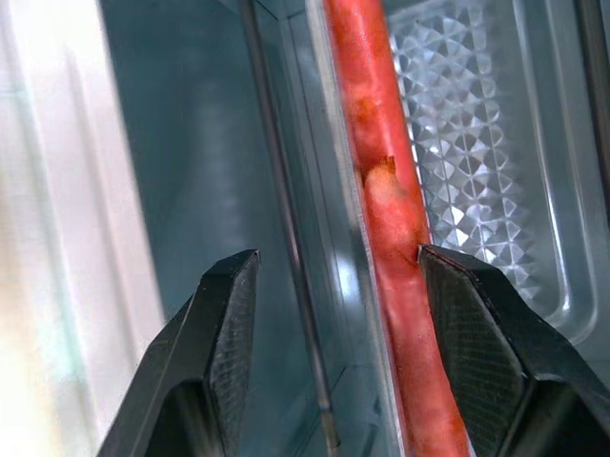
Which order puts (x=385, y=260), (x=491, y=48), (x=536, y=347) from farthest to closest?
1. (x=491, y=48)
2. (x=385, y=260)
3. (x=536, y=347)

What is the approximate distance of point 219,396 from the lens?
6.4cm

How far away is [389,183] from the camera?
0.337ft

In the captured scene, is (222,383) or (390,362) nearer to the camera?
(222,383)

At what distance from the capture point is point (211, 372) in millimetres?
61

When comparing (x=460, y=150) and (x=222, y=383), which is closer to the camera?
(x=222, y=383)

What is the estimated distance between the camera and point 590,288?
0.251 m

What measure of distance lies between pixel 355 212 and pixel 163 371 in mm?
65

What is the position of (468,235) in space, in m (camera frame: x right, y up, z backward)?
(0.130, -0.005, -0.287)

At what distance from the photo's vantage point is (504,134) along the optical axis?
10.61 inches

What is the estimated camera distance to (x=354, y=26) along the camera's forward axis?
0.342 ft

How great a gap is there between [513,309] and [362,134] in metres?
0.060

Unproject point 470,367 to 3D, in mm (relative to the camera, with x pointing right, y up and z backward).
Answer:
(34, -27, -73)

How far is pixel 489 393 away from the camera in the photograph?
0.066 meters

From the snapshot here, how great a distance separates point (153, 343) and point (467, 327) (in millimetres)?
59

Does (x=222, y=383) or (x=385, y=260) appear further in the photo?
(x=385, y=260)

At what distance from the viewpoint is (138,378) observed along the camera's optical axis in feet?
0.201

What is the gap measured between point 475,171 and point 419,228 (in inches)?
8.25

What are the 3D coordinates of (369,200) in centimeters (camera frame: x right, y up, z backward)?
(1.9, 0.8, -10.4)

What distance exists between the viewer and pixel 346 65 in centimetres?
10.5

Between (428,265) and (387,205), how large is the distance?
1.9cm

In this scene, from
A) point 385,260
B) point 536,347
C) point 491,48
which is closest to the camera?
point 536,347
